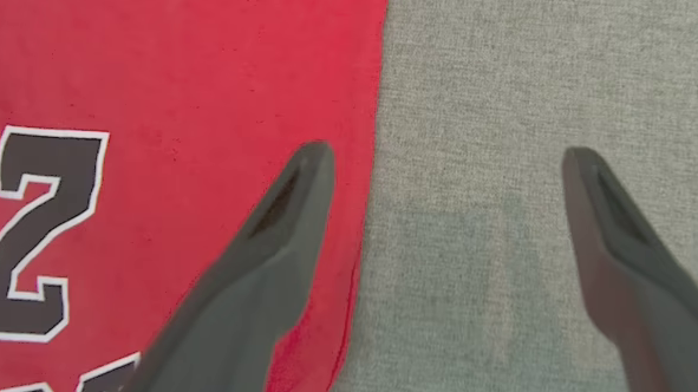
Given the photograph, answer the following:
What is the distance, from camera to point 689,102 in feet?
0.65

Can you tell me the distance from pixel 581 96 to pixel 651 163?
35 millimetres

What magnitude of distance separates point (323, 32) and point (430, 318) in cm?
11.2

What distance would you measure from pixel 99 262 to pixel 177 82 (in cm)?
7.2

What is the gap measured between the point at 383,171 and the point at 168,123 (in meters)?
0.08

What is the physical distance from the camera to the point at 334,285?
0.21 meters

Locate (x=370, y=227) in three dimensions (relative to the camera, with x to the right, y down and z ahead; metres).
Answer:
(0.008, 0.011, 0.214)

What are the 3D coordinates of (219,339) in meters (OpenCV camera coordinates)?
(-0.015, 0.017, 0.076)

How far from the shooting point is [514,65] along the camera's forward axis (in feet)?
0.69

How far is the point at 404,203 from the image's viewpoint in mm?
212

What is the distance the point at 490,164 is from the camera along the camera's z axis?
20.8cm

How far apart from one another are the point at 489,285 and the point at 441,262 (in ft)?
0.06

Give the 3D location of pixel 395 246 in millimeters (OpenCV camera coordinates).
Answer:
(17, 18, 212)

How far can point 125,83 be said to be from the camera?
234 millimetres

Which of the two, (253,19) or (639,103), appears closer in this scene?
(639,103)

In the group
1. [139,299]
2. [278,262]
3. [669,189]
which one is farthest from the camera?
[139,299]

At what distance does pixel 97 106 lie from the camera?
0.771ft

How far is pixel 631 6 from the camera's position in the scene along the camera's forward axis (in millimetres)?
205

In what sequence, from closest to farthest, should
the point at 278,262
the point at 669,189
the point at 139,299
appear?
1. the point at 278,262
2. the point at 669,189
3. the point at 139,299

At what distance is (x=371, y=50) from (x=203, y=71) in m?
0.07

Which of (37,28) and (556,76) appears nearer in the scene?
(556,76)

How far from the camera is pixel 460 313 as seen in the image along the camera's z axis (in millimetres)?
207
